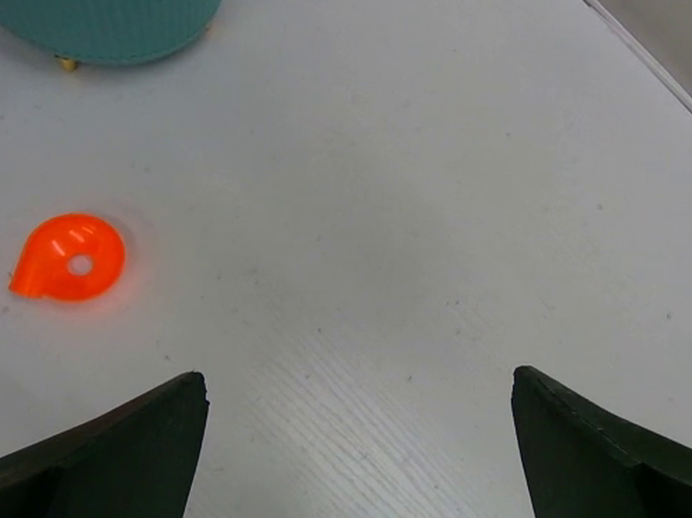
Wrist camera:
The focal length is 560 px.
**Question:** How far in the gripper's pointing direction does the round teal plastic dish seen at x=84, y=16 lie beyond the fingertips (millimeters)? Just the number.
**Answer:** 209

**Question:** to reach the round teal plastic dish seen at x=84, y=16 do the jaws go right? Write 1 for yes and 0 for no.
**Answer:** 0

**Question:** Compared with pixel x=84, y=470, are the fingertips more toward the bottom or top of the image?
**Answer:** top

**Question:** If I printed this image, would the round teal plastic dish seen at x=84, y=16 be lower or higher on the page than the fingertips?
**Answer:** higher

